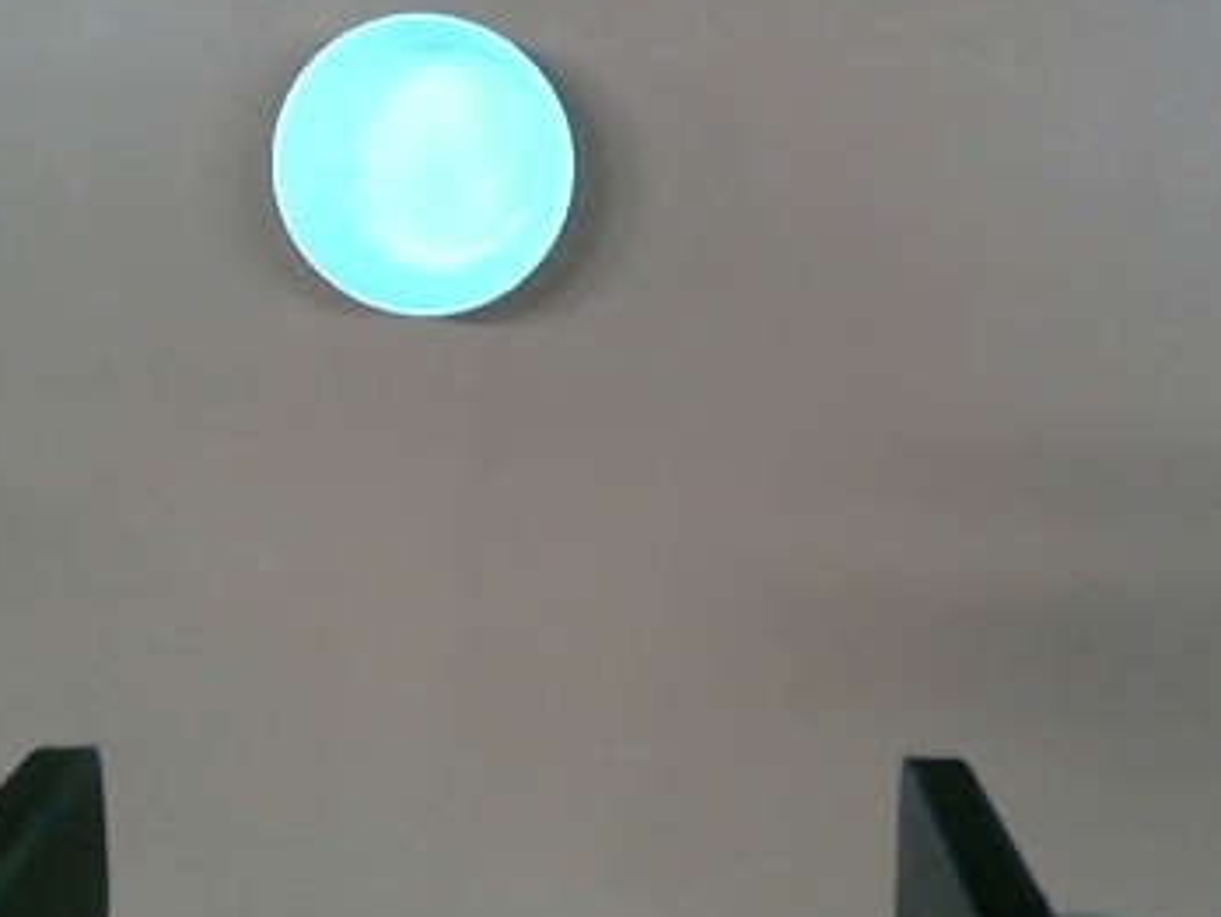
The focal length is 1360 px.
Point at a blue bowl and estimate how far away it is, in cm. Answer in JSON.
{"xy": [421, 131], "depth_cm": 57.5}
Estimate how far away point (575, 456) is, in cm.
59.8
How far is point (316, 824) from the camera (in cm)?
62.5
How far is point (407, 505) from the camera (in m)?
0.603
